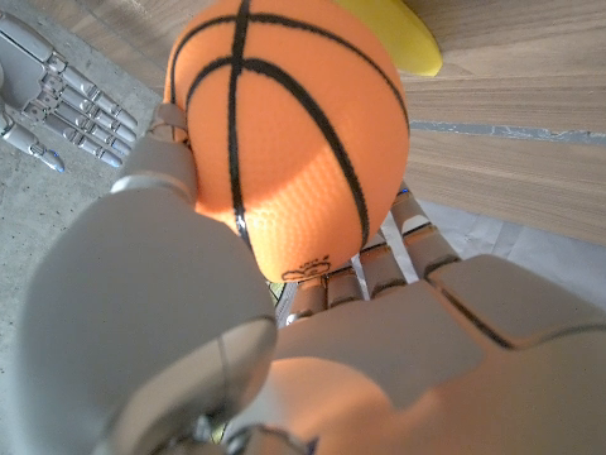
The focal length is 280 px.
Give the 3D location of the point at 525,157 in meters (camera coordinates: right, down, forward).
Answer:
(0.244, -0.070, 0.309)

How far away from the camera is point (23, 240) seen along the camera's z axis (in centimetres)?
69.9

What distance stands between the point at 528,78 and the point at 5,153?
0.96 m

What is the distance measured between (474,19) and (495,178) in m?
0.23

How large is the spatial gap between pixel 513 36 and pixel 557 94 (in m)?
0.06

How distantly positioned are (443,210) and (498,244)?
10.8 centimetres

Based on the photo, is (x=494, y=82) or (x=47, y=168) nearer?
(x=494, y=82)

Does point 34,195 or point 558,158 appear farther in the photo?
point 34,195

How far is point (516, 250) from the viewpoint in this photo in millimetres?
458

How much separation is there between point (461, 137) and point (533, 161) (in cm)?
7.7

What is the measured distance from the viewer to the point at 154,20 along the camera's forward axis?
1.364 feet

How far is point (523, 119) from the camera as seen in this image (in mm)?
262

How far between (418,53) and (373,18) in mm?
45

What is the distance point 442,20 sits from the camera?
21.2 centimetres

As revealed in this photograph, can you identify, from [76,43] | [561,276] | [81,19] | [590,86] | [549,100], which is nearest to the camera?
[590,86]

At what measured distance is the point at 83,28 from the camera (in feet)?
1.91

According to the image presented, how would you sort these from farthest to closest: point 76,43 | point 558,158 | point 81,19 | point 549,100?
1. point 76,43
2. point 81,19
3. point 558,158
4. point 549,100

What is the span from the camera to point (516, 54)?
0.21 m

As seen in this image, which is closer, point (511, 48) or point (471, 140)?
point (511, 48)

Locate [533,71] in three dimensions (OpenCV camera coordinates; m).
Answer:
(0.174, -0.108, 0.216)

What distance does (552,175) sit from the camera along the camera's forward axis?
31.4 cm

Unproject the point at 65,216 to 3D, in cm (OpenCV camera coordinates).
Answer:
(-63.3, -2.5, 74.9)

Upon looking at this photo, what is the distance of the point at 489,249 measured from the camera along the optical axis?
0.48 meters
